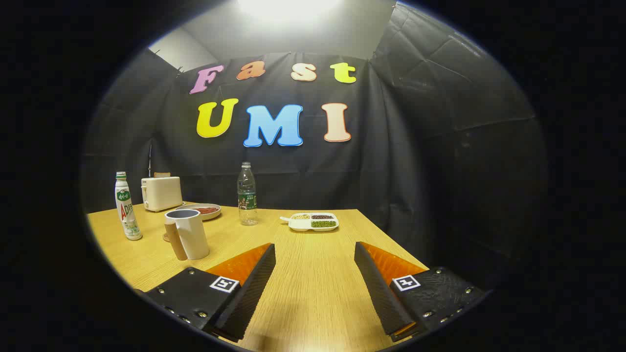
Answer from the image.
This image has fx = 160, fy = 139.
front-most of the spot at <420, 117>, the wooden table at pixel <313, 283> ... The wooden table at pixel <313, 283>.
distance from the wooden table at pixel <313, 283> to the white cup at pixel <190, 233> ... 240 mm.
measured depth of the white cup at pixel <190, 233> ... 214 mm.
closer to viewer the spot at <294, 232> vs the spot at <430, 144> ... The spot at <294, 232>.
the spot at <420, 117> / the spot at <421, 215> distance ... 591 mm.
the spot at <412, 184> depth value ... 713 mm.
